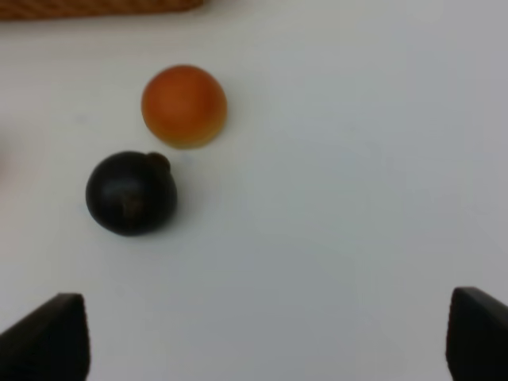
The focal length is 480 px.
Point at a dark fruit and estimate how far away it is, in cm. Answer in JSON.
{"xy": [131, 190], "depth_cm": 32.5}
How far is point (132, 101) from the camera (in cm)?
42.0
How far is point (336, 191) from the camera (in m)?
0.377
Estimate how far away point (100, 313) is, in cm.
35.1
